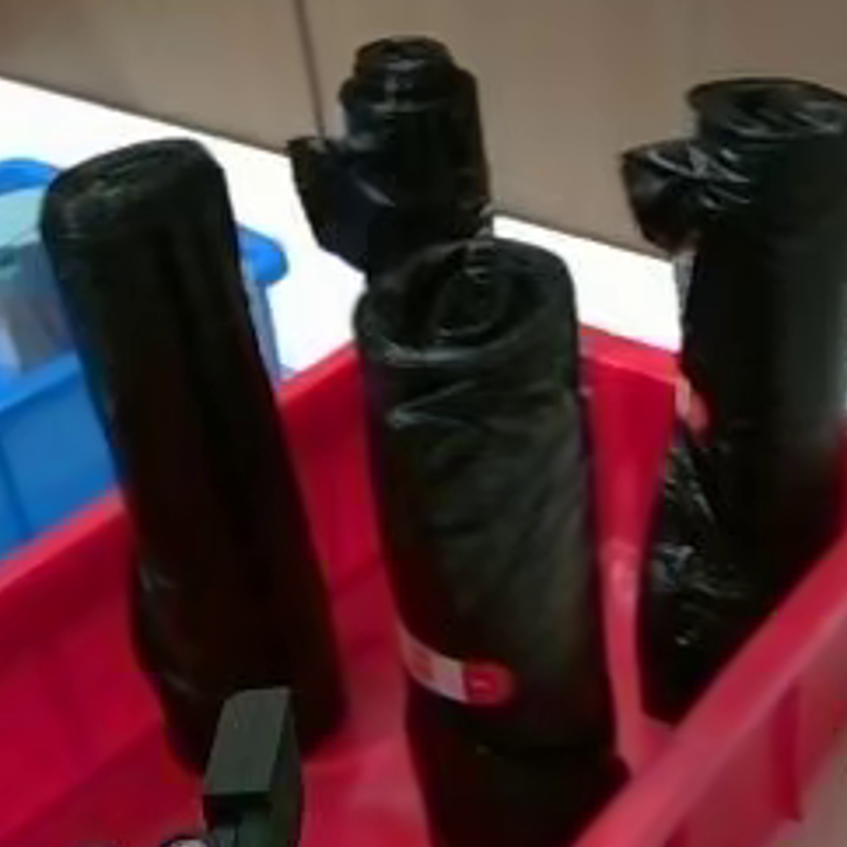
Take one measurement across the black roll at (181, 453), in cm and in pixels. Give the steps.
True size ≈ 3.9 cm
Edges: (116, 468), (280, 431)
Size in pixels = sqrt((280 - 116)^2 + (468 - 431)^2) = 168 px
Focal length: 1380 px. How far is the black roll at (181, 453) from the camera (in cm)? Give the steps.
Distance = focal length * true size / size in pixels = 1380 * 3.9 / 168 = 32.0 cm
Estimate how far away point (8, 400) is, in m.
0.408
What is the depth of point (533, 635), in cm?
25.7
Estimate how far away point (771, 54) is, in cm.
53.0
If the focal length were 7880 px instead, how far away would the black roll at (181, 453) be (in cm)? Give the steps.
Distance = focal length * true size / size in pixels = 7880 * 3.9 / 168 = 182.9 cm
